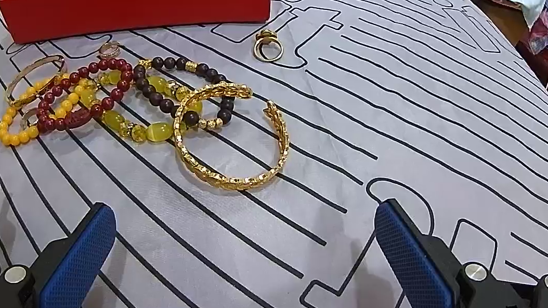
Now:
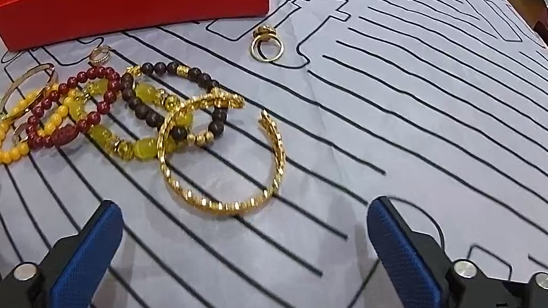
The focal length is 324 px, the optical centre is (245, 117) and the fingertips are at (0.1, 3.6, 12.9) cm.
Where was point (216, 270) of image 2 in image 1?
[226, 239]
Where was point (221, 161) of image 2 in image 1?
[229, 144]
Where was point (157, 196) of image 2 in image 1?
[170, 175]
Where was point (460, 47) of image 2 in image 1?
[444, 56]
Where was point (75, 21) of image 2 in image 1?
[83, 17]
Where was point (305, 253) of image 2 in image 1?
[309, 225]
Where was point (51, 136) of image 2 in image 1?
[64, 119]
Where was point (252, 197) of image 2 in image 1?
[261, 174]
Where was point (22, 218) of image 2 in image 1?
[32, 198]
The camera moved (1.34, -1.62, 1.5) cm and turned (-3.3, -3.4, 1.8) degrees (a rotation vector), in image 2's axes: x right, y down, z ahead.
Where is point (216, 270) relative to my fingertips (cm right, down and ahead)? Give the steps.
Match in image 1: (226, 239)
Lens distortion: too large to triangulate
Estimated depth ≈ 11.9 cm
Right of the camera ≈ -1.2 cm
Down from the camera ≈ 6.2 cm
Offset = (right, down, depth) − fingertips = (-1.2, 6.2, 11.9) − (0.1, 3.6, 12.9) = (-1.3, 2.6, -1.0) cm
Is that point where the fingertips would close? no
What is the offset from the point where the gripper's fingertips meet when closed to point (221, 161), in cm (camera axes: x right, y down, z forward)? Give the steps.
Match in image 1: (229, 144)
Lens distortion: small
Without the rotation = (229, 144) rotated by (3.3, 3.4, -1.8) degrees = (249, 125)
Parallax in y = 125 − 161 = -36 px
Pixels from centre = 125 − 117 = 8 px
Depth = (focal length × move down − pixels from centre × move ahead) / parallax = (324 × (-1.62) − 8 × 1.5) / (-36) = (-524.88 − 12) / (-36) = -536.88 / (-36) = 14.9 cm
Right of the camera = (x − centre x) × depth / focal length = (221 − 245) × 14.9 / 324 = -1.1 cm
Down from the camera = (y − centre y) × depth / focal length = (161 − 117) × 14.9 / 324 = 2.0 cm
Offset = (right, down, depth) − fingertips = (-1.1, 2.0, 14.9) − (0.1, 3.6, 12.9) = (-1.2, -1.6, 2.0) cm
Is that point where the fingertips would close? no
